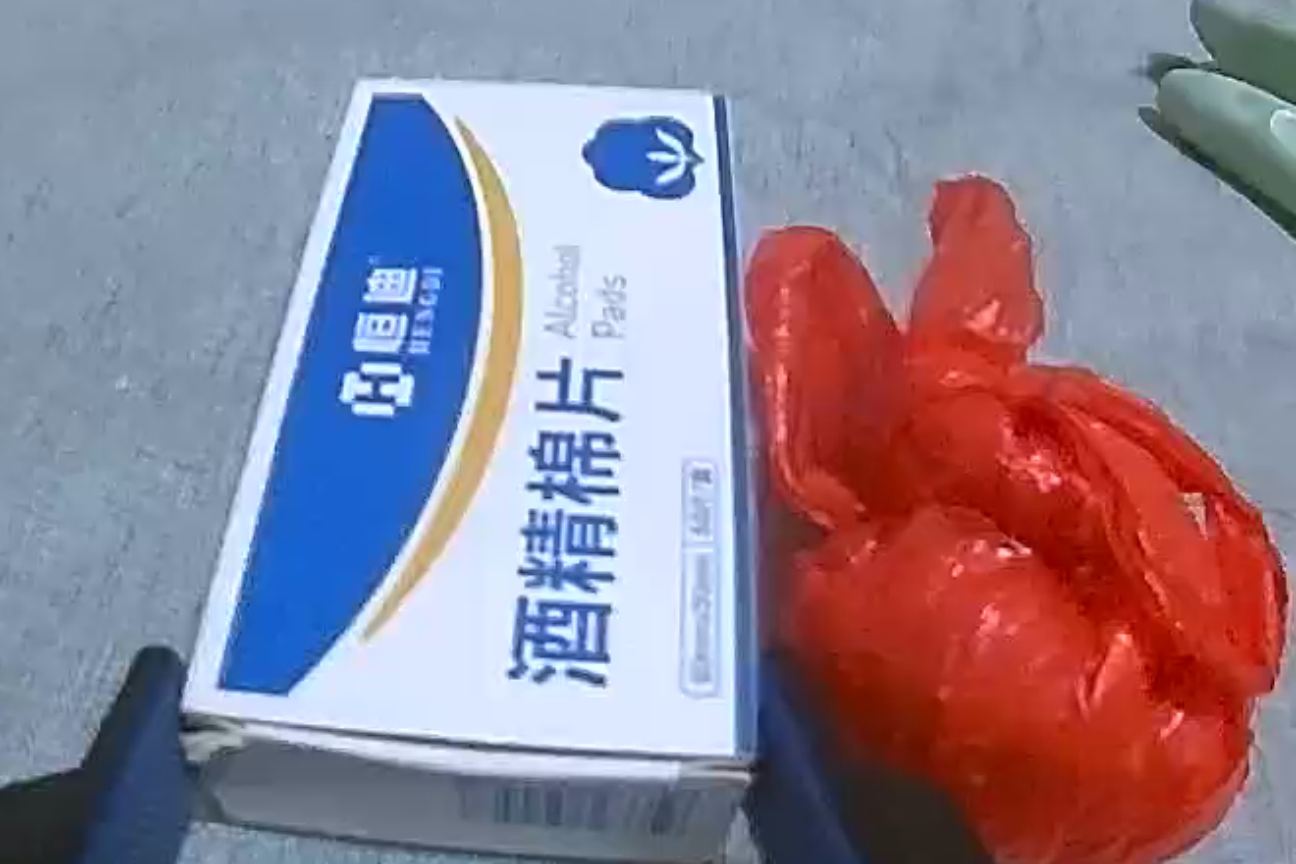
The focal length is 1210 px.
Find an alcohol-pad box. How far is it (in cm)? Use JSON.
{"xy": [513, 432], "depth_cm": 13.1}
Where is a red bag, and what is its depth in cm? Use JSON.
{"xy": [1004, 550], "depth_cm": 11.4}
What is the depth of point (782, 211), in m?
0.203
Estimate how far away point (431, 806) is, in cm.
11.4
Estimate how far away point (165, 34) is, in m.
0.244
